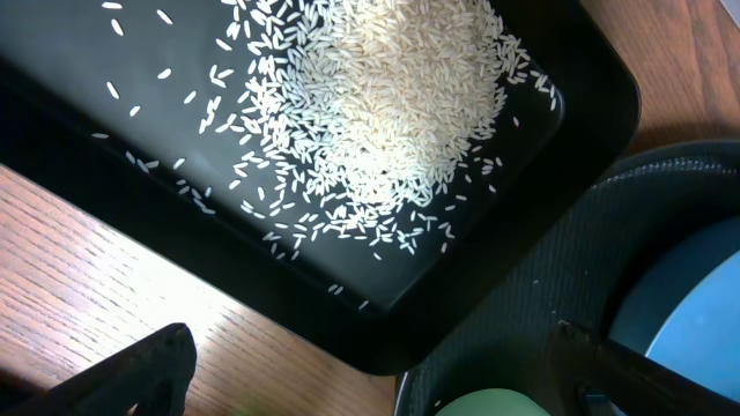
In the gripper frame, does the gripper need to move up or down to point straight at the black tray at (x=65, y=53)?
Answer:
up
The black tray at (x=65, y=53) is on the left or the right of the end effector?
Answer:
left
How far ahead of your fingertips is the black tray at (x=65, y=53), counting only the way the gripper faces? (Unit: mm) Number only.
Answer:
96
